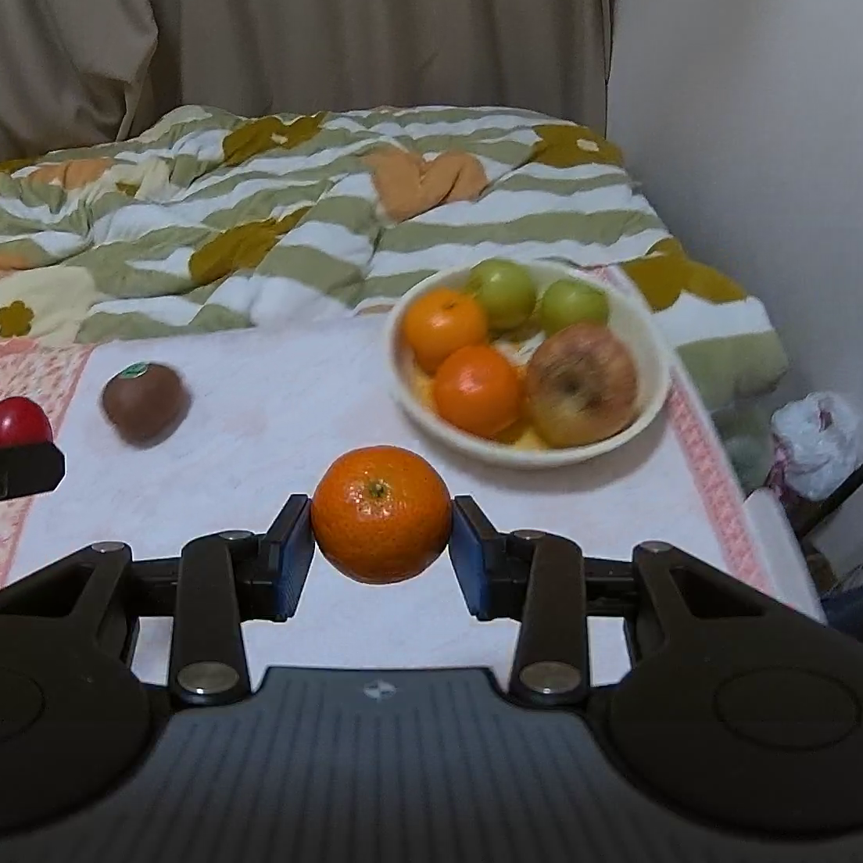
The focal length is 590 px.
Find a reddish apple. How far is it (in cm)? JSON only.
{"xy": [582, 384], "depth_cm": 32.0}
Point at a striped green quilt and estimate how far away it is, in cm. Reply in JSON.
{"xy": [229, 219], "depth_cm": 97.5}
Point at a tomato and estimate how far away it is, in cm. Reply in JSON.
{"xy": [16, 424], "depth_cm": 18.0}
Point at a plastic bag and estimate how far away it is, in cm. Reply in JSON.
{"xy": [815, 438], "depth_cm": 64.9}
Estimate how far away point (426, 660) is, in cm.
27.5
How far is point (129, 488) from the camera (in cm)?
36.5
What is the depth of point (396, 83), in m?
1.391
